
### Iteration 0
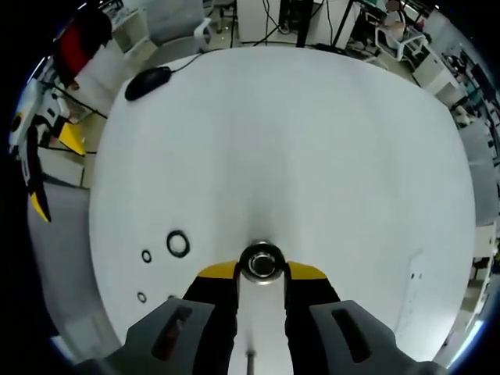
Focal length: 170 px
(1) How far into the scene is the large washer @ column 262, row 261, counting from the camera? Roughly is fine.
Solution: 118 mm.
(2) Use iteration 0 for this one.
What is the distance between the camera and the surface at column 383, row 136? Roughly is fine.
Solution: 208 mm.

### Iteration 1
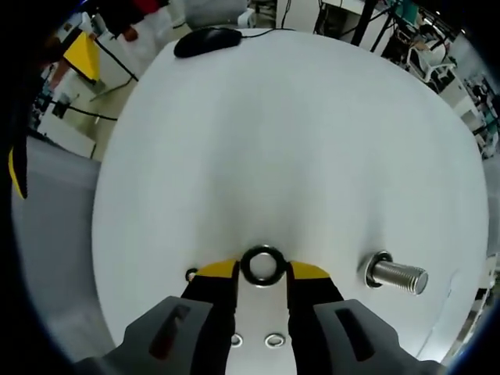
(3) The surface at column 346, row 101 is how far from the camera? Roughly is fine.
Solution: 153 mm.
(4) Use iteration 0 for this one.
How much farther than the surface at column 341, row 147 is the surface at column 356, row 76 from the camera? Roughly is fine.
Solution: 32 mm.

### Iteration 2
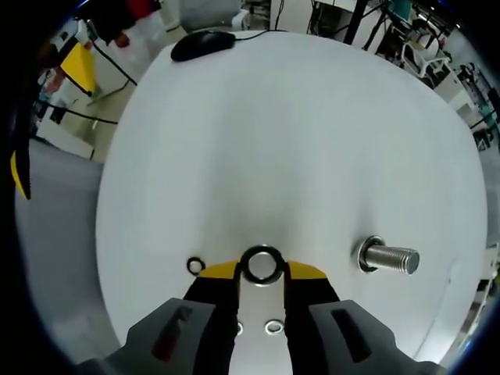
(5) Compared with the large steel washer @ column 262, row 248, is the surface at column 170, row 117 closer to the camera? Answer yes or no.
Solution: No.
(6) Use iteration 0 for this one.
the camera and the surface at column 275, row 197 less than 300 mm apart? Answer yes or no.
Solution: Yes.
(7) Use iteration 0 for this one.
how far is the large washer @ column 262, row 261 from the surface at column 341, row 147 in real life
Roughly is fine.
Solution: 182 mm.
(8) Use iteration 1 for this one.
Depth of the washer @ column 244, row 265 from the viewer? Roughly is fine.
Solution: 121 mm.
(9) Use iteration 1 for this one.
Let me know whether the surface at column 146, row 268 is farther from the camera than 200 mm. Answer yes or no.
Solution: No.
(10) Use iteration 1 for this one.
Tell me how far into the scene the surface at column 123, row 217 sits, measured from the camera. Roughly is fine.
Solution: 133 mm.
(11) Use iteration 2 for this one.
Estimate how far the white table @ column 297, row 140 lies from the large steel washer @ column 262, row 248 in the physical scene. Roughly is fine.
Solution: 106 mm.
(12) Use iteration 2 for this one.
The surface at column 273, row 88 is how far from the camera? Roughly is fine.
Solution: 169 mm.
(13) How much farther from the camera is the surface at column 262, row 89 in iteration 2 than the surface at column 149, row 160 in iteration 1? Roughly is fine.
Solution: 24 mm.
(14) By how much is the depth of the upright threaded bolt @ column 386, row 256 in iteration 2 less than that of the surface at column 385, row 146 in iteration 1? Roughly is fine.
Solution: 53 mm.
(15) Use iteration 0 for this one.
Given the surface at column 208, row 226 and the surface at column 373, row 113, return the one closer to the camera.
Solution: The surface at column 208, row 226.
